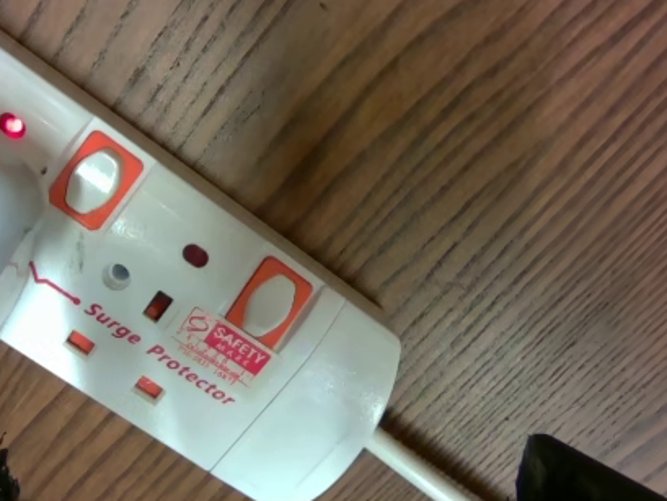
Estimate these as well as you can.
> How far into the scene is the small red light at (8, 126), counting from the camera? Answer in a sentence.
The small red light at (8, 126) has a depth from the camera of 11.9 cm.
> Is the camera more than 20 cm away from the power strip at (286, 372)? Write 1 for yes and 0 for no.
0
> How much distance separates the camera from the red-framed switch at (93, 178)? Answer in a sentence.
The depth at the red-framed switch at (93, 178) is 12.6 cm.
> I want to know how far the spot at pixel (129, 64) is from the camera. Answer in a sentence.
The depth at the spot at pixel (129, 64) is 14.1 cm.
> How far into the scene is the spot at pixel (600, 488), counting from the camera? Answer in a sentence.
Along the camera's viewing axis, the spot at pixel (600, 488) is 7.7 cm out.
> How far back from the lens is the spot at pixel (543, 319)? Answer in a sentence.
Measured from the camera, the spot at pixel (543, 319) is 17.4 cm away.
